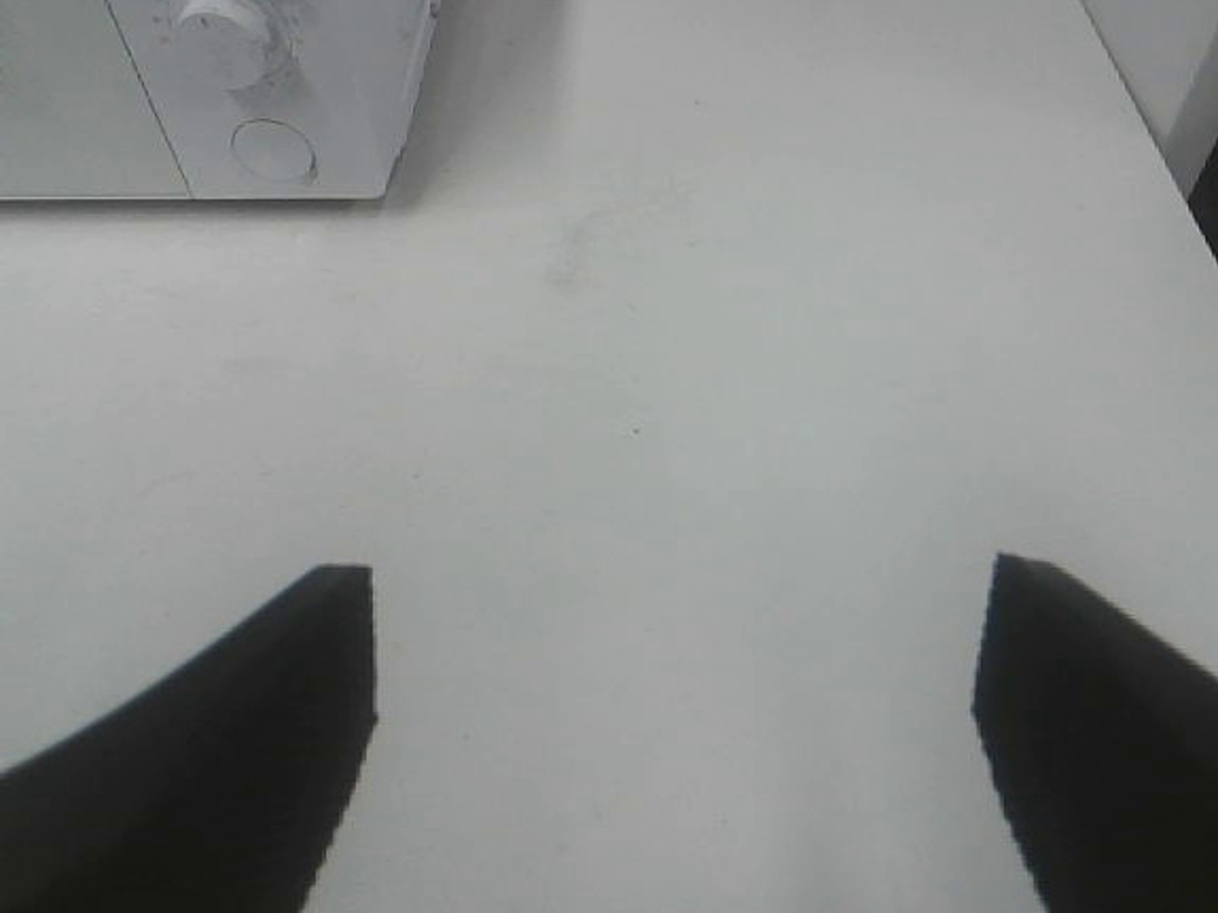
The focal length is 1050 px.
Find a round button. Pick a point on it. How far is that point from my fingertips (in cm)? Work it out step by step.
Where the fingertips would meet: pixel (679, 638), depth ≈ 12.0 cm
Round button: pixel (270, 149), depth ≈ 48.8 cm
Ahead = object depth - fingertip depth = 48.8 - 12.0 = 36.8 cm
Right of the fingertips ≈ -18.7 cm
Down from the fingertips ≈ -12.9 cm
Straight-line distance = √(ahead² + right² + down²) = √(36.8² + (-18.7)² + (-12.9)²) = 43.2 cm
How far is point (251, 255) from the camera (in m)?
0.511
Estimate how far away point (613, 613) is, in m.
0.390
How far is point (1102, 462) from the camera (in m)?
0.438
